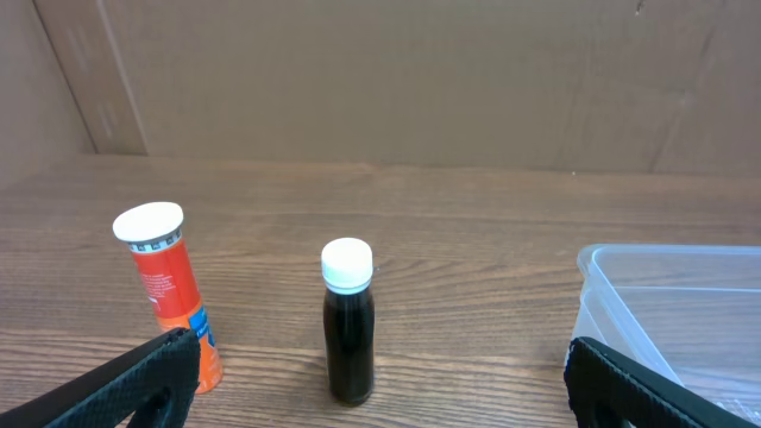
Query: Would a gripper moving from the dark bottle at x=347, y=255 to the orange bottle at x=146, y=226 need to go rightward in the frame?
Result: no
Query: Is it untrue that the orange bottle at x=146, y=226 is not right of the dark bottle at x=347, y=255?
Result: no
